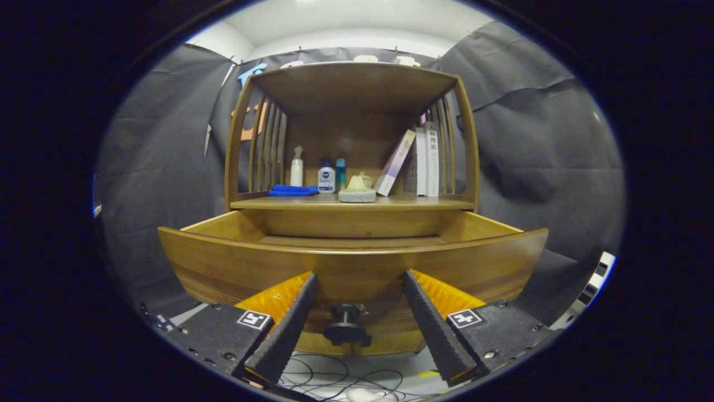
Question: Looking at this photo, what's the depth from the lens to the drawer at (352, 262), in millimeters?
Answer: 140 millimeters.

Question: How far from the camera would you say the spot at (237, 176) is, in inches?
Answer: 13.2 inches.

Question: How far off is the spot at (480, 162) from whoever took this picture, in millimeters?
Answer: 849 millimeters.

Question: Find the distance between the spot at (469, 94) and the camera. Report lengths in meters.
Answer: 0.752 meters.

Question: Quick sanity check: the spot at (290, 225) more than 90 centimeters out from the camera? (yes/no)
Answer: No.

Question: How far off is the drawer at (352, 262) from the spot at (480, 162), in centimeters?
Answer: 104.6 centimeters.

